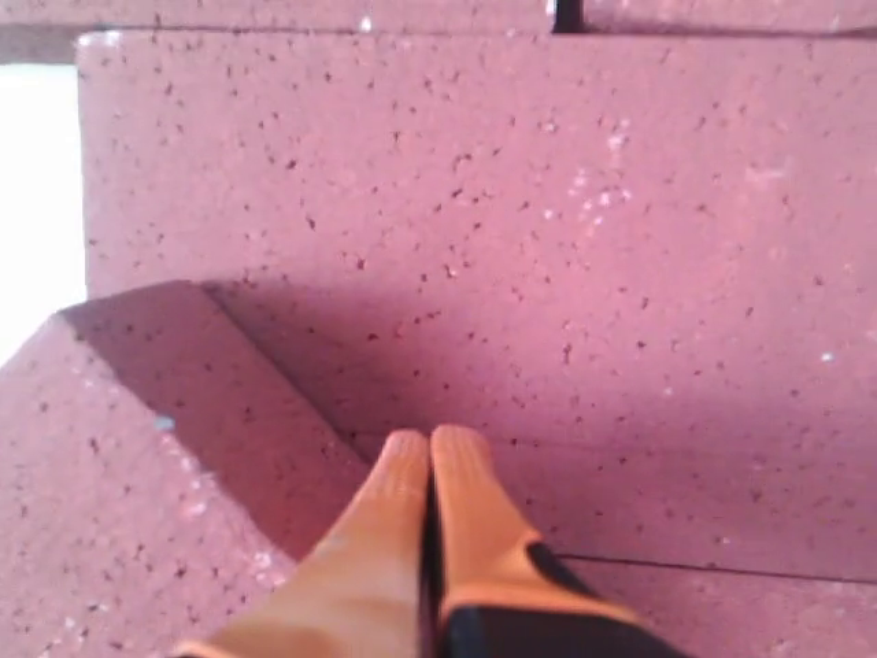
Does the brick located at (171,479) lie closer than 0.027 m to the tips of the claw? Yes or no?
No

